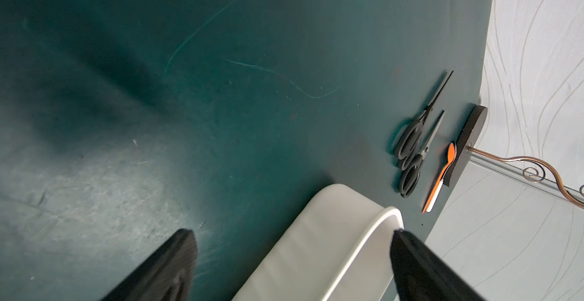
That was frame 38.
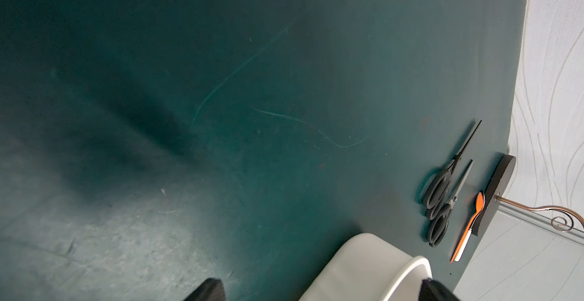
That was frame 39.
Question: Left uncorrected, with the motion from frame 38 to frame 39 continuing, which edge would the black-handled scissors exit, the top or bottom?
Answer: Bottom

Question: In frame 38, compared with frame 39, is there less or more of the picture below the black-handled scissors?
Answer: More

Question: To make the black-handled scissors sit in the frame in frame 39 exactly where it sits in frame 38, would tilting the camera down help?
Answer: Yes

